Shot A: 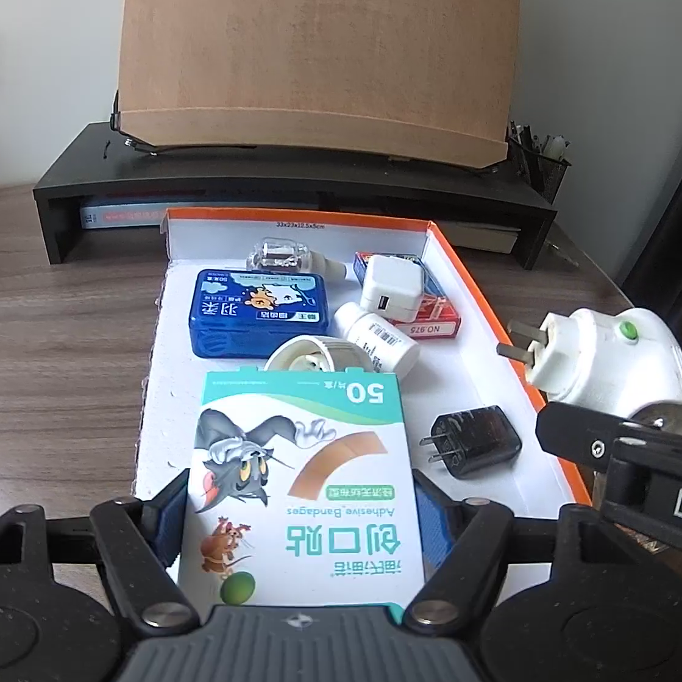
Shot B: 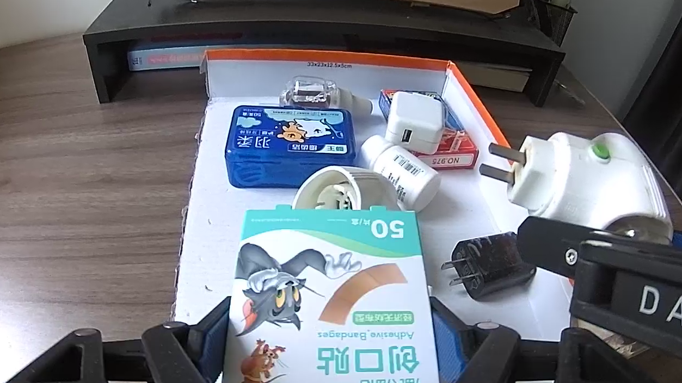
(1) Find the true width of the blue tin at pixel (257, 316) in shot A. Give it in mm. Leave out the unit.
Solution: 88
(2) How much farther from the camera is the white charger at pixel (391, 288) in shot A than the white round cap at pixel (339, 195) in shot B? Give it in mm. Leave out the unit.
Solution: 77
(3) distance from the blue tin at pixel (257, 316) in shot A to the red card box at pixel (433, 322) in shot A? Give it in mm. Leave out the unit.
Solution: 132
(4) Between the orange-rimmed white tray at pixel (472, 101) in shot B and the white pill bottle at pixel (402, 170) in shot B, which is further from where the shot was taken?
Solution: orange-rimmed white tray
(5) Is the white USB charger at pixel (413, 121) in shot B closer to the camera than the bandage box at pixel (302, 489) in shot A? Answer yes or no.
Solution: no
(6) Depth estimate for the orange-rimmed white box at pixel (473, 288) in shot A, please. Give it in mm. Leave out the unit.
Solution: 312
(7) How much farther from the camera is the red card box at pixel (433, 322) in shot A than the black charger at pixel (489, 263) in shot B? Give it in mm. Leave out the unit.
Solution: 90
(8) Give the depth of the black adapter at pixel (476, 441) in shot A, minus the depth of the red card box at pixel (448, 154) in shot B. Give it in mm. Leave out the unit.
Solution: -62
